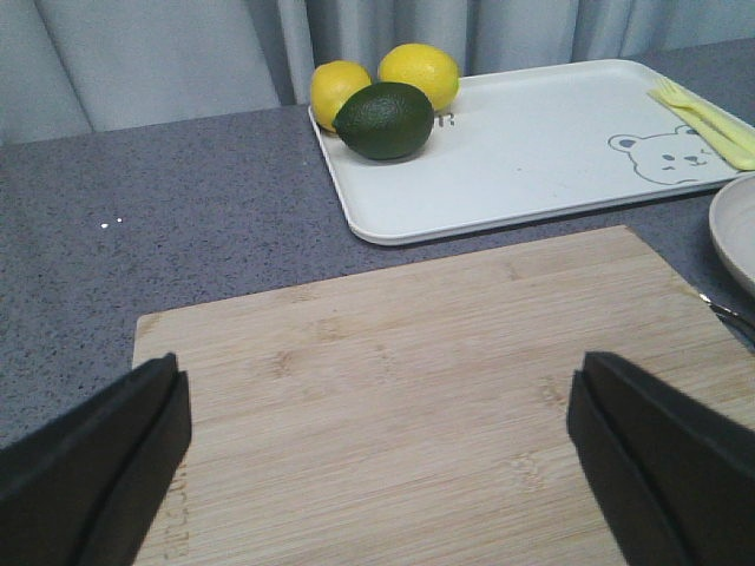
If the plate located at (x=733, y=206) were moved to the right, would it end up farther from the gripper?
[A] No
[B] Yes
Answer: [B] Yes
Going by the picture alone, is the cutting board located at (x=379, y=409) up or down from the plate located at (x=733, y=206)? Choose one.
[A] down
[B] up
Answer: [A] down
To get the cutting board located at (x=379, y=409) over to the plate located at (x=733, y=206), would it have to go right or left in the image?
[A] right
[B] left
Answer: [A] right
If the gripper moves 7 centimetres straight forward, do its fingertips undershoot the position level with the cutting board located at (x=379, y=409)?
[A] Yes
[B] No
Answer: [A] Yes
